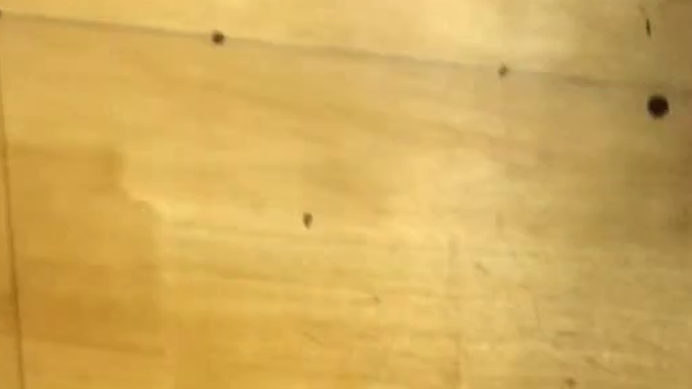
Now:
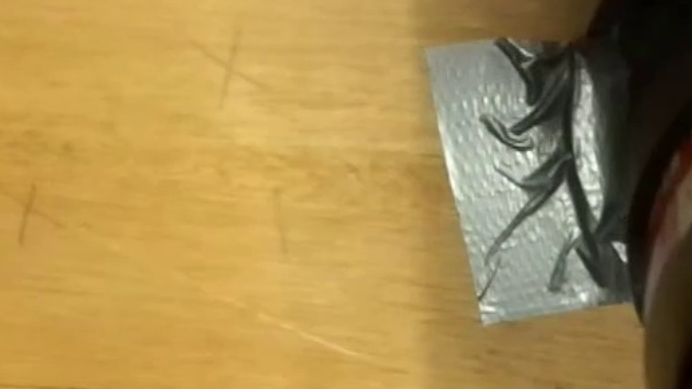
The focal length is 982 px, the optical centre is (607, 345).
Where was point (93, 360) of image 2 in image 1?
out of view
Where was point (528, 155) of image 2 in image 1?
out of view
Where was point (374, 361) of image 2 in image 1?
out of view
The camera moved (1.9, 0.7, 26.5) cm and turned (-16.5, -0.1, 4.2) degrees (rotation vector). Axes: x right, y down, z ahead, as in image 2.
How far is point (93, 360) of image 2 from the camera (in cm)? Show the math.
Same point in image 1: out of view, so can't triangulate
Depth ≈ 26.0 cm
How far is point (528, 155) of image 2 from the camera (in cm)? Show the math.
Same point in image 1: out of view, so can't triangulate
Depth ≈ 22.5 cm
